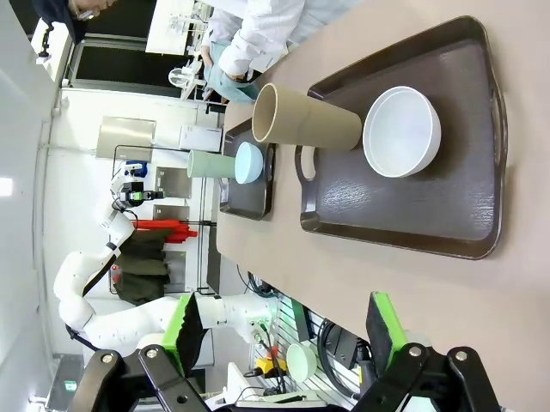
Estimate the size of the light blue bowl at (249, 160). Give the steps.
Physical size ≈ 9.9 cm
Endpoints: (249, 143), (249, 182)
Apparent size = 182 - 143 = 39 px
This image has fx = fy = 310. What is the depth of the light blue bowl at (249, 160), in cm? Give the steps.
Depth = focal length × physical size / apparent size = 310 × 9.9 / 39 = 78.7 cm
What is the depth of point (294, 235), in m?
0.678
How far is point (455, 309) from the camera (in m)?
0.320
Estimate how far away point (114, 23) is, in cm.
364.1
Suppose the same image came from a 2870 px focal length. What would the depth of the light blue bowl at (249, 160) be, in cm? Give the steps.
Depth = focal length × physical size / apparent size = 2870 × 9.9 / 39 = 728.5 cm
